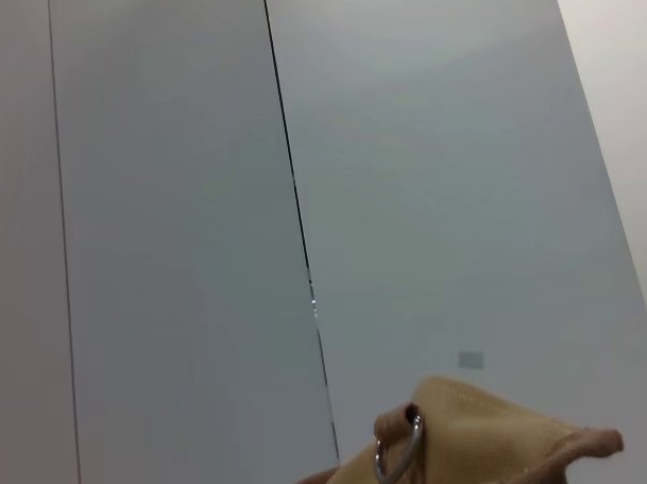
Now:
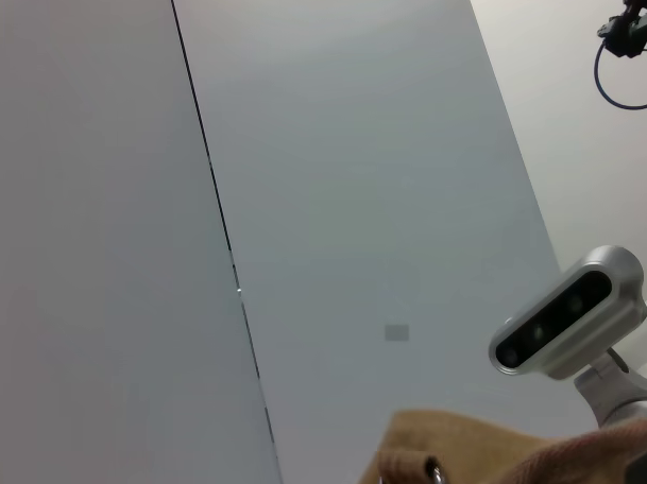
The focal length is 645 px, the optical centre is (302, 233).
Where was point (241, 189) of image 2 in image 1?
[322, 207]
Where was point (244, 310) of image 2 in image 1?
[318, 326]
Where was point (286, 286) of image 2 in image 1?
[360, 305]
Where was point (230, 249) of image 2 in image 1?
[307, 266]
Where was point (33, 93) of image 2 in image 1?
[138, 108]
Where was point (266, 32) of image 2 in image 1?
[356, 56]
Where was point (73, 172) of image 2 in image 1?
[169, 183]
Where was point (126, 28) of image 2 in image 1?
[225, 48]
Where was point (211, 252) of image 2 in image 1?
[290, 266]
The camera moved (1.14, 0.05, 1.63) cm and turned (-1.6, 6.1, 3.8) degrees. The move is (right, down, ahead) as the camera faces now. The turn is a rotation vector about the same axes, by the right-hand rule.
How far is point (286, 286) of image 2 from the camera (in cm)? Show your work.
In image 1: (360, 305)
Lens distortion: small
Without the rotation = (360, 305) rotated by (1.6, -6.1, -3.8) degrees = (295, 285)
Shift in x = 295 − 286 = 9 px, too small to triangulate
Depth by eye ≈ 83.4 cm
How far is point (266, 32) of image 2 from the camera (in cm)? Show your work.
In image 1: (356, 56)
Lens distortion: small
Without the rotation = (356, 56) rotated by (1.6, -6.1, -3.8) degrees = (275, 36)
Shift in x = 275 − 266 = 9 px, too small to triangulate
Depth by eye ≈ 88.3 cm
